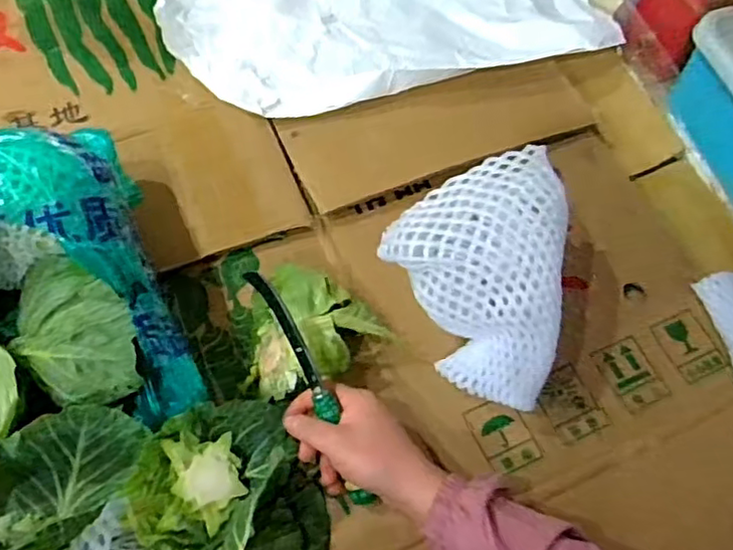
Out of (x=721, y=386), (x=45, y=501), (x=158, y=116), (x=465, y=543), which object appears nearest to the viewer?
(x=465, y=543)

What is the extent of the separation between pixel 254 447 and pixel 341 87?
38.4 centimetres

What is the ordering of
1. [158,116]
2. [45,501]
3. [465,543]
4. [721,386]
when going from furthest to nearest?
[158,116]
[721,386]
[45,501]
[465,543]

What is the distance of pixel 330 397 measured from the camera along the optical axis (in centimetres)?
50.4

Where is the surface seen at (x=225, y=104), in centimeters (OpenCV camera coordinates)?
(-14.8, -17.8, 66.5)

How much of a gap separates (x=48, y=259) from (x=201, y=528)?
251 mm

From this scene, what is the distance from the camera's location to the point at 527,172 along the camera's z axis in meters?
0.537

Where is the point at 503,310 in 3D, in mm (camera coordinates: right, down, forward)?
(110, 29, 525)

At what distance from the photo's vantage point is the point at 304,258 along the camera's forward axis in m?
0.627

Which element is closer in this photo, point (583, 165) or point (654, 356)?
point (654, 356)

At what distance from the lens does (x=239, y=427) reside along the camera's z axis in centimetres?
51.1

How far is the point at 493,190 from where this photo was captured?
529 millimetres

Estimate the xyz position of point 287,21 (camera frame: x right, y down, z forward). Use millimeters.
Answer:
(-89, -278, 711)

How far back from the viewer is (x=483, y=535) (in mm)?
430

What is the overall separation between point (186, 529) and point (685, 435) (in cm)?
43.4

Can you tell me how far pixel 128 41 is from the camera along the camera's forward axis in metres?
0.704

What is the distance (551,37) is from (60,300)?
23.05 inches

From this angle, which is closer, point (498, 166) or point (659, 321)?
point (498, 166)

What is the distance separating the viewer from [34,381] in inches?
19.85

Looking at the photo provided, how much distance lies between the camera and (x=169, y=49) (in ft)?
2.208

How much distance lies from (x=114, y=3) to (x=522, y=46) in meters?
0.467

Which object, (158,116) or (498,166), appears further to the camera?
(158,116)

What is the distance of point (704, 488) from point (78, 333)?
1.774 ft
